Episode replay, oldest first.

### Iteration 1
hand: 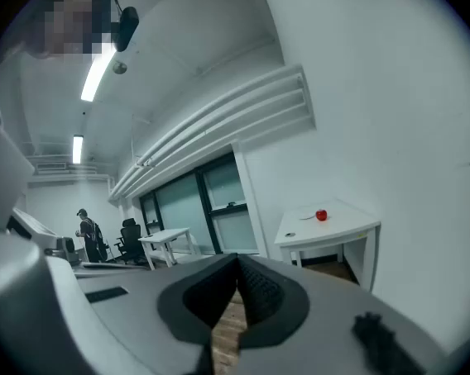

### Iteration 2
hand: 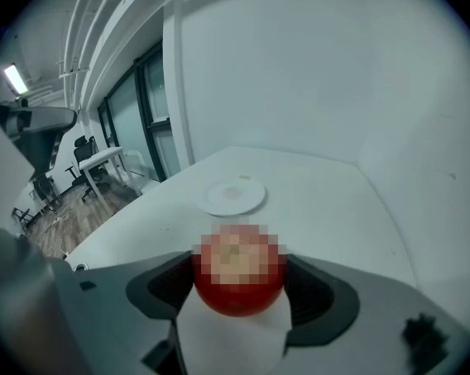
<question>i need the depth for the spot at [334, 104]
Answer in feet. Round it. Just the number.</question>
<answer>1</answer>
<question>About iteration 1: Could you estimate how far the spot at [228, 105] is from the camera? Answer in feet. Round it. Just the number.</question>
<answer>4</answer>
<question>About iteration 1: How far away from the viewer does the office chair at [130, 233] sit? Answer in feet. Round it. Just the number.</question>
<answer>7</answer>
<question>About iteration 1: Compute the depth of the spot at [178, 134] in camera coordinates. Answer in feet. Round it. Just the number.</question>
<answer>5</answer>
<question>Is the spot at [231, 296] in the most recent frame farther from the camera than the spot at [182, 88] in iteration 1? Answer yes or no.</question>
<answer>No.</answer>
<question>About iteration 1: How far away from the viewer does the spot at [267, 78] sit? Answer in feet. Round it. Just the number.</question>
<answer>3</answer>
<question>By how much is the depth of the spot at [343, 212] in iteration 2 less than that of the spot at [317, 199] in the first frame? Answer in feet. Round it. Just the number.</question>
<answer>3</answer>
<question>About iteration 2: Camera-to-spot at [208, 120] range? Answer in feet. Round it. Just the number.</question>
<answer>2</answer>
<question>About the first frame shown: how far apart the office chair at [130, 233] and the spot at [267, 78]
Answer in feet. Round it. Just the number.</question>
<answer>12</answer>
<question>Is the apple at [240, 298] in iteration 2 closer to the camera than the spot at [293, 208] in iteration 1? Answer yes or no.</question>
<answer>Yes.</answer>
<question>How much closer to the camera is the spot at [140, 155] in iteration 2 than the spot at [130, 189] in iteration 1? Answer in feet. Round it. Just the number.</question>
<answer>4</answer>
